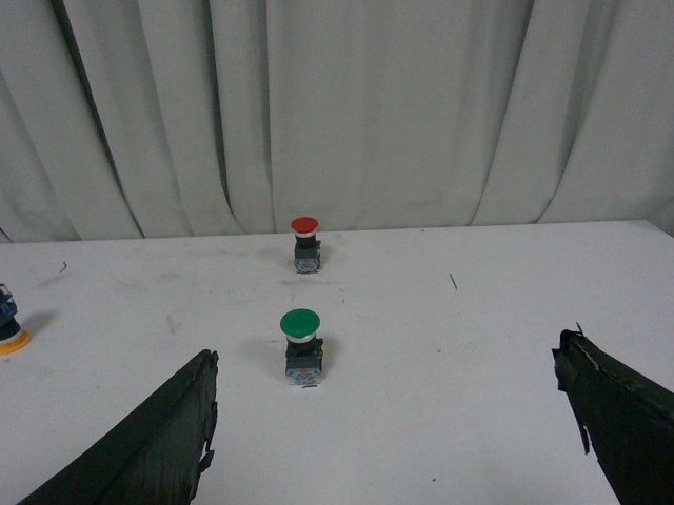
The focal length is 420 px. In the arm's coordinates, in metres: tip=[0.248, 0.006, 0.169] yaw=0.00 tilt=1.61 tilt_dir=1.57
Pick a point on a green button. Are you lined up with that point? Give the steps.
Green button: pixel (302, 348)
Spot straight below the gripper: below the picture
Error right in the picture: about -0.048 m
Error up in the picture: about 0.235 m
Picture right, in the arm's axes = (cos(yaw), sin(yaw)) = (cos(0.00), sin(0.00)) = (1.000, 0.000)
Picture up, in the arm's axes = (-sin(yaw), cos(yaw)) = (0.000, 1.000)
Move = error right * picture right + error up * picture up = -0.048 * (1.000, 0.000) + 0.235 * (0.000, 1.000) = (-0.048, 0.235) m
Goal = tip + move = (0.248, 0.006) + (-0.048, 0.235) = (0.200, 0.241) m
Distance to move = sqrt((-0.048)^2 + 0.235^2) = 0.240 m
Lined up (within 0.02 m)? 0.240 >= 0.02, so no
